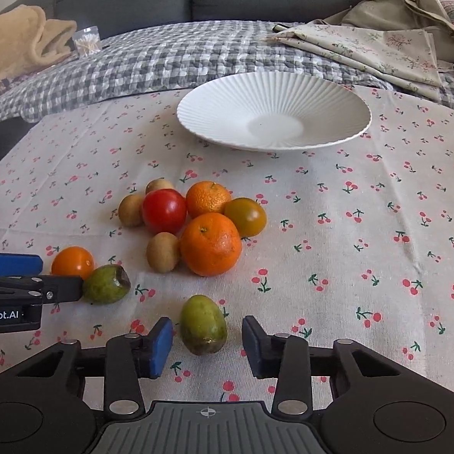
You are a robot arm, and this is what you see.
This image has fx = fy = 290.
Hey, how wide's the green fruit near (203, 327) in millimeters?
27 millimeters
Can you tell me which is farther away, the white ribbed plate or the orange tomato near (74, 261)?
the white ribbed plate
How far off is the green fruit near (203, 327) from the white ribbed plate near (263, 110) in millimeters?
291 millimeters
